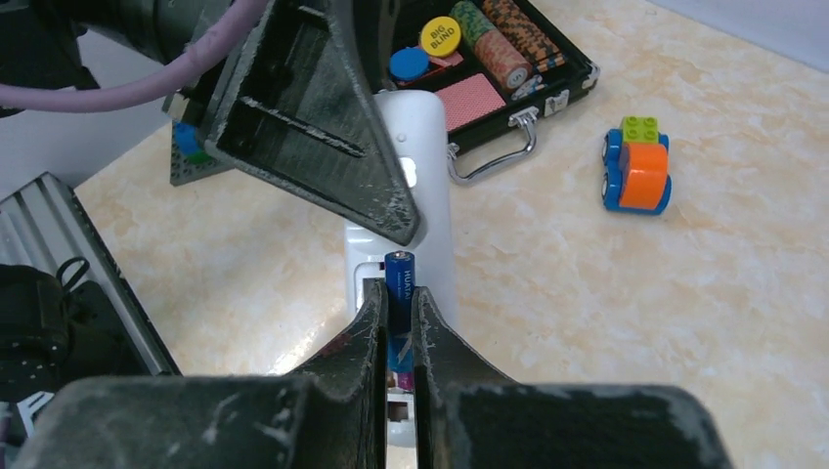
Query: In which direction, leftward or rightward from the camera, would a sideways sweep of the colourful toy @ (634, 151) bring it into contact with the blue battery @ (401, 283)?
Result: leftward
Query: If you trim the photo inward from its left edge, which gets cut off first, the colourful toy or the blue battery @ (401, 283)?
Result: the blue battery
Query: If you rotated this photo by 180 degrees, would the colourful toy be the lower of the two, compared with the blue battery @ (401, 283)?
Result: yes
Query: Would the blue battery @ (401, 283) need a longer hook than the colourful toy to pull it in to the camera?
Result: no
